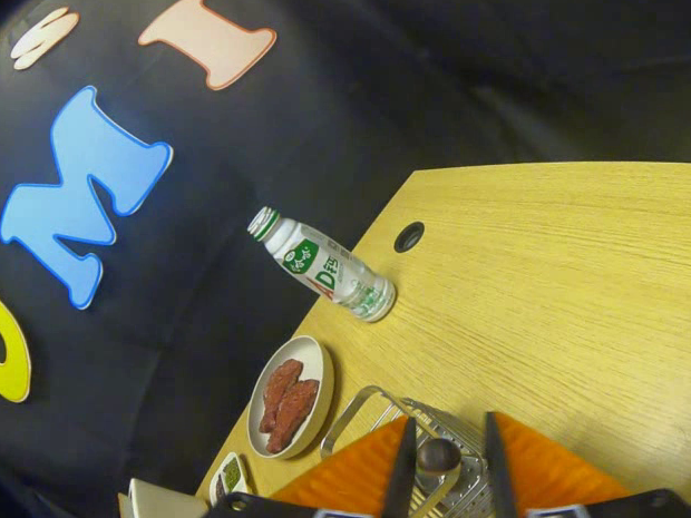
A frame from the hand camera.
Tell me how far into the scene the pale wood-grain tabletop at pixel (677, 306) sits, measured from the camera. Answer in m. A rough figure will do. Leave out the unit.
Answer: 0.15
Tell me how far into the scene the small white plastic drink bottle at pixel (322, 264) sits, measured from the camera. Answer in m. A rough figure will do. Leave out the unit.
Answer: 0.38
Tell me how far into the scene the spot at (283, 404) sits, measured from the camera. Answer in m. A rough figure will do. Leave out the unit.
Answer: 0.44
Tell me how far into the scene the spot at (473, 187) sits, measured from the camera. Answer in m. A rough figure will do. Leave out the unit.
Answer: 0.43
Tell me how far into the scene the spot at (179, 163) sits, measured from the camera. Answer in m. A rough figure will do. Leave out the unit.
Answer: 0.59
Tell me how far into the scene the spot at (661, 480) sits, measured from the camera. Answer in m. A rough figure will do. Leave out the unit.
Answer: 0.10
